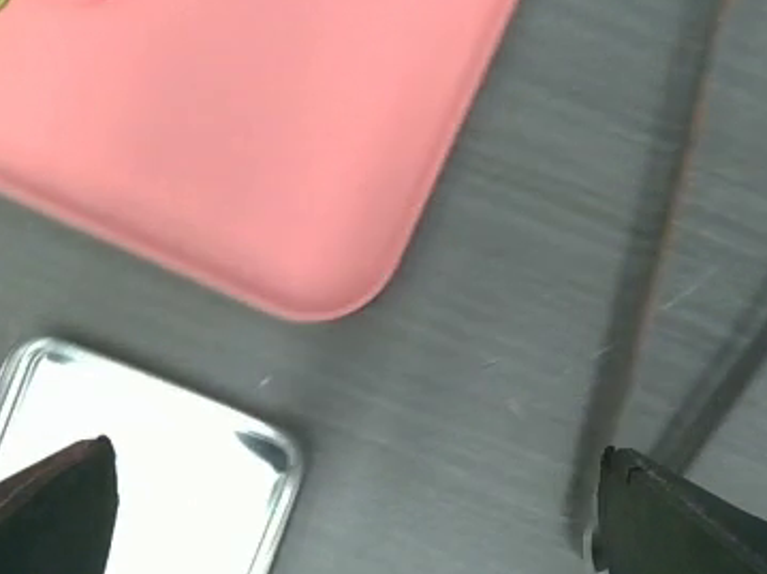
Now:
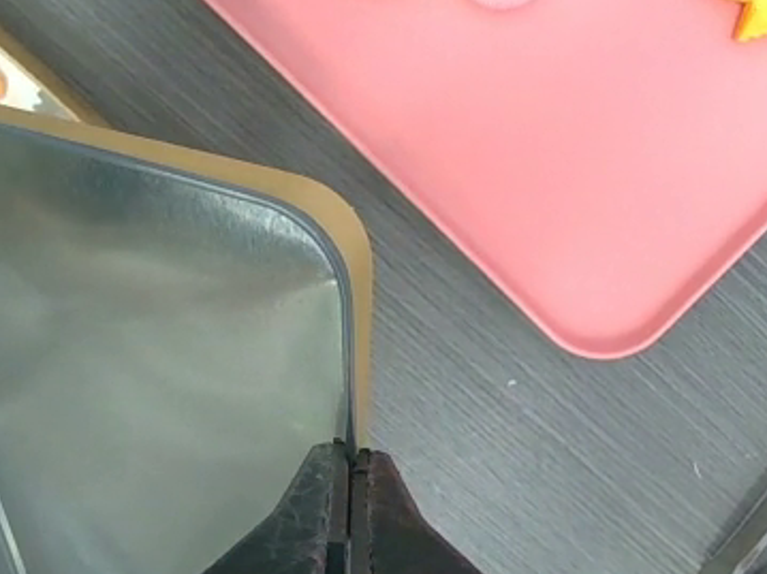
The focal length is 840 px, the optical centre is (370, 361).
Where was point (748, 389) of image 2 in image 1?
[534, 295]
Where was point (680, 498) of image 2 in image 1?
[510, 446]
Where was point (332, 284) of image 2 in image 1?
moved
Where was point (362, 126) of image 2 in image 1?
[2, 166]
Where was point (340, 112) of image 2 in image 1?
out of view
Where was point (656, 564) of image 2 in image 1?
[515, 533]
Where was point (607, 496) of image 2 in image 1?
[425, 473]
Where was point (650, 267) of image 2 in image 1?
[365, 201]
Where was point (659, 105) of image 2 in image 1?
[304, 30]
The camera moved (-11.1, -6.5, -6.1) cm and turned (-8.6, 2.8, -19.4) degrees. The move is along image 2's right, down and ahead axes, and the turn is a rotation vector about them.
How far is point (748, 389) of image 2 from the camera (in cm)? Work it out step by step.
Same point in image 1: (534, 295)
Lens distortion: small
With the camera's turn undone = (534, 295) rotated by (8.6, -2.8, 19.4) degrees = (529, 222)
Parallax in x = 529 - 748 = -219 px
Pixels from centre = 529 - 370 = 159 px
Depth = (focal length * move right - pixels from centre * move ahead) / parallax = (840 * (-11.1) - 159 * (-6.1)) / (-219) = (-9324 - (-969.9)) / (-219) = -8354.1 / (-219) = 38.1 cm
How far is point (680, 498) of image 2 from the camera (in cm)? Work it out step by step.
Same point in image 1: (510, 446)
Lens distortion: small
With the camera's turn undone = (510, 446) rotated by (8.6, -2.8, 19.4) degrees = (453, 356)
Parallax in x = 453 - 680 = -227 px
Pixels from centre = 453 - 370 = 83 px
Depth = (focal length * move right - pixels from centre * move ahead) / parallax = (840 * (-11.1) - 83 * (-6.1)) / (-227) = (-9324 - (-506.3)) / (-227) = -8817.7 / (-227) = 38.8 cm
